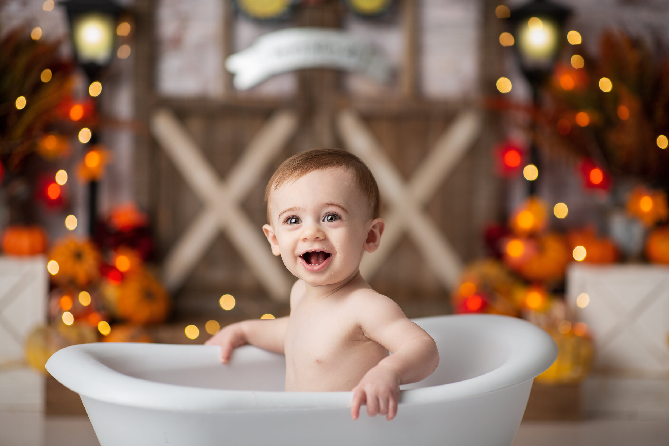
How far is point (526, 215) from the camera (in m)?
2.613
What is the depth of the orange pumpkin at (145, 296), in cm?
251.4
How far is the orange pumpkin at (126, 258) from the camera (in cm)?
261.9
